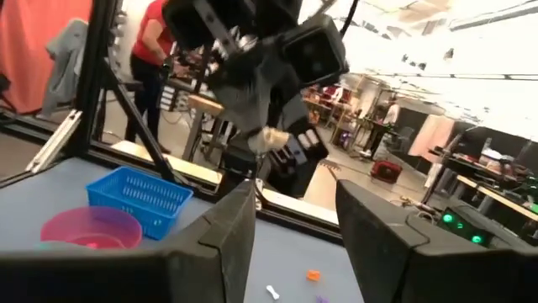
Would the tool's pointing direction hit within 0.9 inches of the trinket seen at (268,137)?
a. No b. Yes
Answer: b. Yes
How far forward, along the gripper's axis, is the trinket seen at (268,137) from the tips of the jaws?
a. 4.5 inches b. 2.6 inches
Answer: b. 2.6 inches
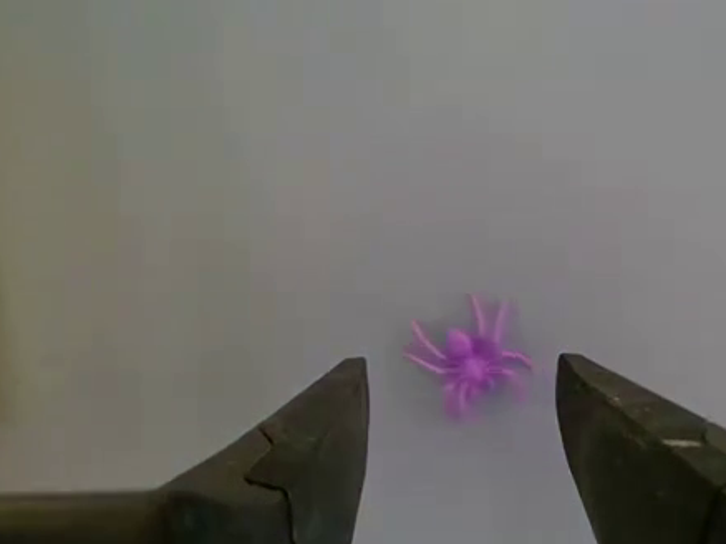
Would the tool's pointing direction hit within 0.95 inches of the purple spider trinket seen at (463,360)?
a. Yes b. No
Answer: a. Yes
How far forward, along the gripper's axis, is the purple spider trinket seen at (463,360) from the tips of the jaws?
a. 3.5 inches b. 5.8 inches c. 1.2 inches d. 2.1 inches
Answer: c. 1.2 inches
